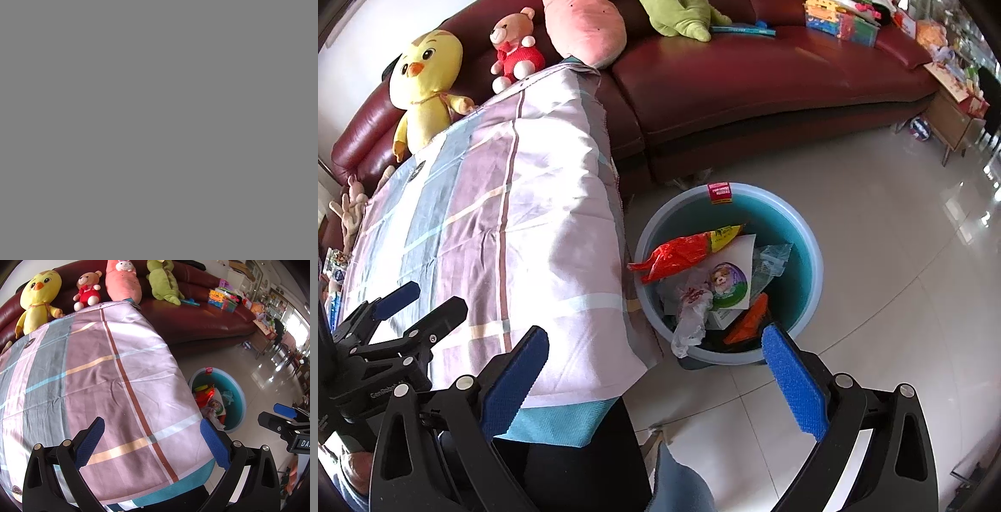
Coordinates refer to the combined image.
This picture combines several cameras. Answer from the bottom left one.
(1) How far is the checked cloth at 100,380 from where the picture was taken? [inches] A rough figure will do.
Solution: The checked cloth at 100,380 lies at roughly 9 in from the camera.
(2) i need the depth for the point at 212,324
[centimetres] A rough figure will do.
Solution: The z-distance from the camera to the point at 212,324 is 71 cm.
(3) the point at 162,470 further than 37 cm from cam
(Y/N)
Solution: N
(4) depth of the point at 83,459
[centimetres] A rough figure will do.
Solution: The distance from the camera to the point at 83,459 is 6 cm.
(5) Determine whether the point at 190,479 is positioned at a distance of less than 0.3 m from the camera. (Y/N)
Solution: Y
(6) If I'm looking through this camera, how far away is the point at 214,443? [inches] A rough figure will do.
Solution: The point at 214,443 is at a depth of 3 in.
